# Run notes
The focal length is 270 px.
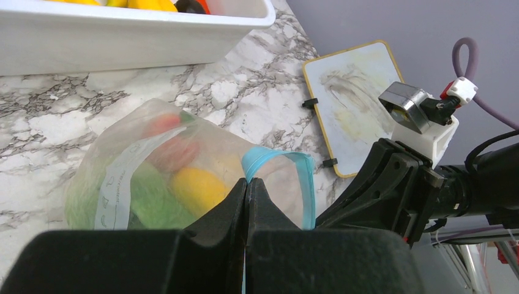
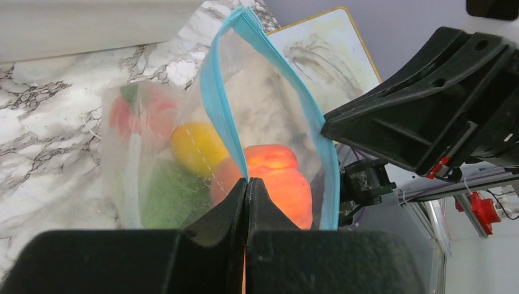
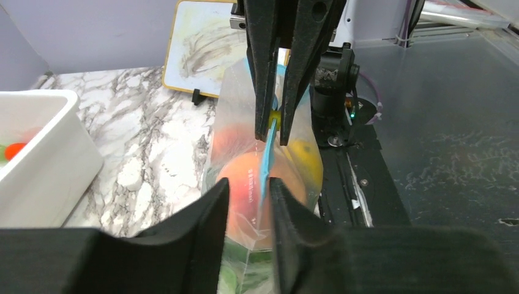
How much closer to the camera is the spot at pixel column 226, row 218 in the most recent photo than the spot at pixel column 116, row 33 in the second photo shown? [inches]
9
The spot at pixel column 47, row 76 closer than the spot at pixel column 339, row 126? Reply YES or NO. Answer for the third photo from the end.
YES
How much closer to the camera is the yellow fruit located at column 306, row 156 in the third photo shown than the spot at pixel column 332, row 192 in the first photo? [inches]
15
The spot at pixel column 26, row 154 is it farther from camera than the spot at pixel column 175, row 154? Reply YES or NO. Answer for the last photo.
NO
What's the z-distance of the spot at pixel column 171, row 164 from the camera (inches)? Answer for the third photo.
19
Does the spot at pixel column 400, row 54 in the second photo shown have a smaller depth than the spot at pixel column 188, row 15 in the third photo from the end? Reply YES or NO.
NO
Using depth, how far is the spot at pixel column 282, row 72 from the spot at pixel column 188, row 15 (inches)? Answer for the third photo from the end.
14
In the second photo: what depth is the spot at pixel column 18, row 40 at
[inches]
11
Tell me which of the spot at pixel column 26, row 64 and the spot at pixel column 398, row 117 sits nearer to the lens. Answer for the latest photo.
spot at pixel column 398, row 117
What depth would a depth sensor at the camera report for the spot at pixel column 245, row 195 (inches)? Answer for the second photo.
5
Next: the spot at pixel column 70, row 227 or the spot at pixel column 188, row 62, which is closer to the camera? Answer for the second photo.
spot at pixel column 70, row 227
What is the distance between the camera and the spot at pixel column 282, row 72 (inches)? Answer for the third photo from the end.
25
